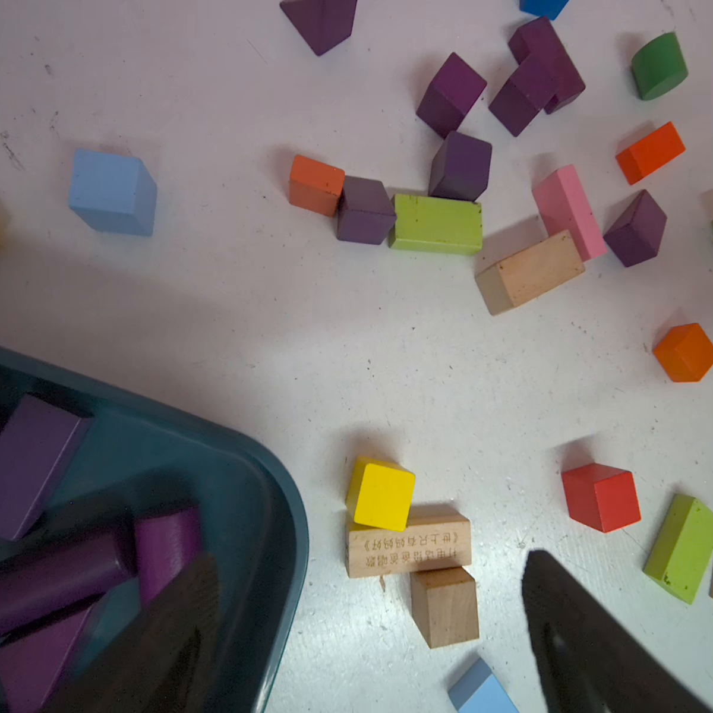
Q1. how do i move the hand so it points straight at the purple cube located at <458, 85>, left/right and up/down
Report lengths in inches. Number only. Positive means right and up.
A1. [2.2, 4.5]

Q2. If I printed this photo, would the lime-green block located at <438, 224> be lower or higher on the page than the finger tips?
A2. higher

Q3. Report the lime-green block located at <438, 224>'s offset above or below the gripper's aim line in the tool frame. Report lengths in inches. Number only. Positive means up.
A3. 1.6

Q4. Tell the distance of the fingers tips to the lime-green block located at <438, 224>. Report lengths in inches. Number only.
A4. 8.2

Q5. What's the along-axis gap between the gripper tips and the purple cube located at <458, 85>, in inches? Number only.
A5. 9.2

